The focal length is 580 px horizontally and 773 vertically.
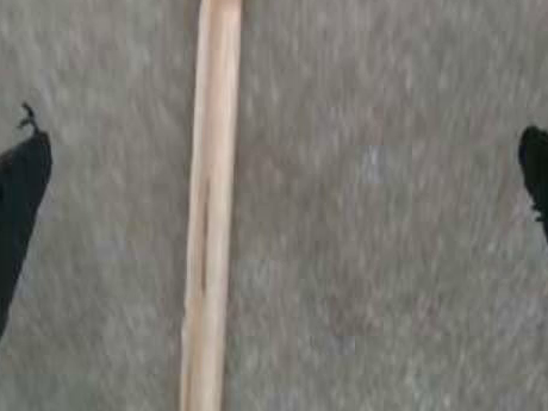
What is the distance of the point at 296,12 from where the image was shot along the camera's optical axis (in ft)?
0.834

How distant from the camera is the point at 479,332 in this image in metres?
0.227

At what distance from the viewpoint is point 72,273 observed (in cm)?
26.1

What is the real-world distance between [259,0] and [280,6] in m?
0.010

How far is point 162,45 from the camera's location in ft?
0.869

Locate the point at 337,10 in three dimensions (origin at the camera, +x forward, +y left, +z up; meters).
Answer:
(0.251, -0.028, 0.064)

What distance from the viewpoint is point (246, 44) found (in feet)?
0.844

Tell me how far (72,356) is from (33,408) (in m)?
0.025

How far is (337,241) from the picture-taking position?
241 mm

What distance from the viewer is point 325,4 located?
252 mm

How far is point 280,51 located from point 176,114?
51 millimetres

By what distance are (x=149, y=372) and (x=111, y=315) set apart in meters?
0.026

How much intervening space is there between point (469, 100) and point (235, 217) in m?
0.103

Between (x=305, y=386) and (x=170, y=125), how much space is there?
10.3 centimetres

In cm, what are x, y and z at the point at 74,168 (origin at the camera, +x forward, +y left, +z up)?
(26.6, 9.3, 1.3)

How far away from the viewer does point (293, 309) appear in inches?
9.50

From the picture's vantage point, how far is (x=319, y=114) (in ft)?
0.812

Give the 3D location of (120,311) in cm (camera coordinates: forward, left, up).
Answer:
(25.5, 6.8, -3.5)
